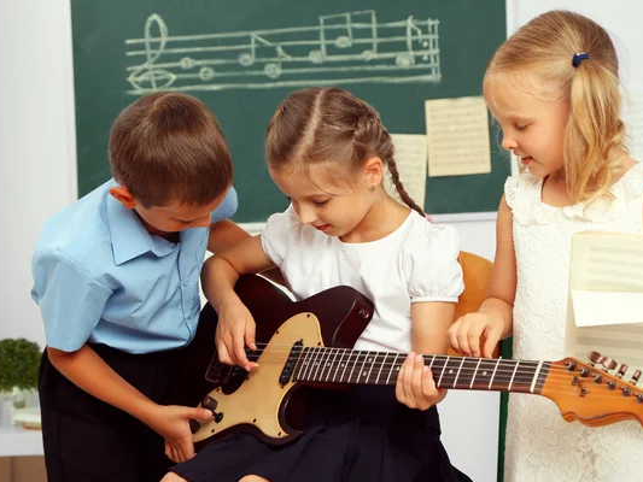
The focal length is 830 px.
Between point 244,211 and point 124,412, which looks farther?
point 244,211

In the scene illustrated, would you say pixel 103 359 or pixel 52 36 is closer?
pixel 103 359

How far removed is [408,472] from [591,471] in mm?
284

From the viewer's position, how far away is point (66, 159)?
111 inches

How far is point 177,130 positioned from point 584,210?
0.69m

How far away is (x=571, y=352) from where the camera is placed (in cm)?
117

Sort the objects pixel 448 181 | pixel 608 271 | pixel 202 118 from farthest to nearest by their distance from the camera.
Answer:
pixel 448 181 → pixel 202 118 → pixel 608 271

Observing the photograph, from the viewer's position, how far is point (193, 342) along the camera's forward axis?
1.67m

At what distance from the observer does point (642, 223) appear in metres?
1.31

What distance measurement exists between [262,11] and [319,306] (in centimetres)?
153

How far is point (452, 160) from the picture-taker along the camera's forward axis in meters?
2.64

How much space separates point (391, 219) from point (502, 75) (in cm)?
35

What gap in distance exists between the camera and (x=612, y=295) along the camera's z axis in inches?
43.5

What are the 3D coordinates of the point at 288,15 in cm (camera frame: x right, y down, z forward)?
(-11, -74, 271)

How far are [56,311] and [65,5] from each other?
166 cm

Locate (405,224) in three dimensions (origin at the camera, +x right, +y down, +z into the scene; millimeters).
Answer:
(157, -30, 1548)

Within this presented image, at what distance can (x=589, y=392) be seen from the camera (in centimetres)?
109

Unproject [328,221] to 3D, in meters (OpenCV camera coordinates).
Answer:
(0.01, -0.04, 1.48)

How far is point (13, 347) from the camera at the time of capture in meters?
2.59

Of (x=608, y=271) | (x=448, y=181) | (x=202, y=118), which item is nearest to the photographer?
(x=608, y=271)

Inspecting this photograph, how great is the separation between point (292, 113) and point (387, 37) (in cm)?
123

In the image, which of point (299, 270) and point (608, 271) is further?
point (299, 270)

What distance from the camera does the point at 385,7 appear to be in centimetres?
265
